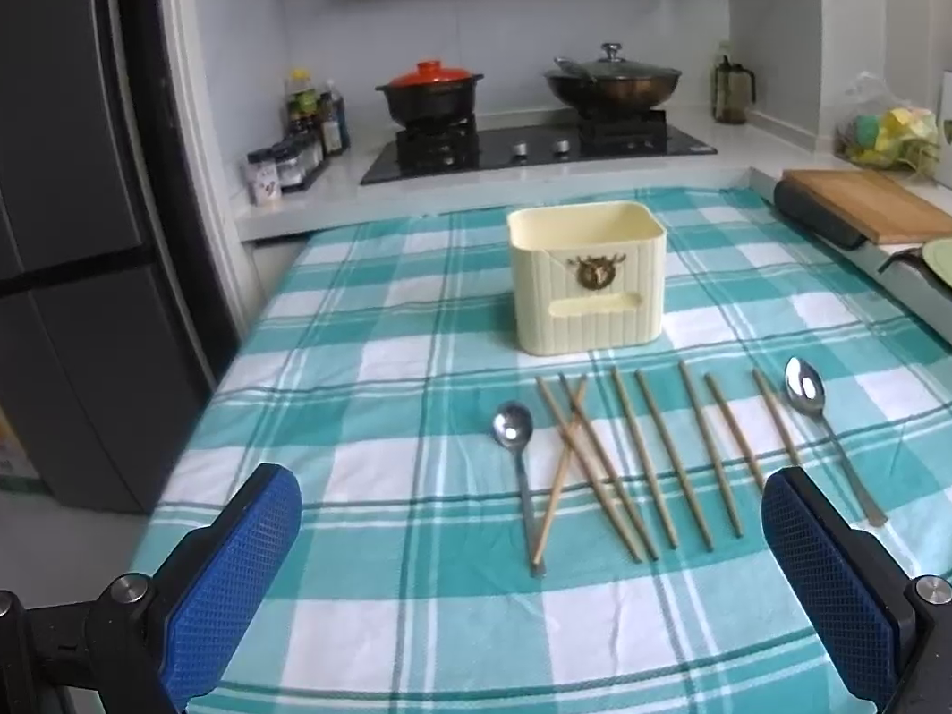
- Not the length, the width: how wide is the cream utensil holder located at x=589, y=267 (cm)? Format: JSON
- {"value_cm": 15.3}
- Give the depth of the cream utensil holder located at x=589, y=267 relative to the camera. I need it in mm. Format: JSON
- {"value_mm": 538}
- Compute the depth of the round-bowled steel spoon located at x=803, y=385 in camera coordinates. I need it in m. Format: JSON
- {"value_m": 0.473}
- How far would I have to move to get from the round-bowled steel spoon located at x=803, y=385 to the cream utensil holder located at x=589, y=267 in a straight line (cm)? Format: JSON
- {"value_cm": 23.8}
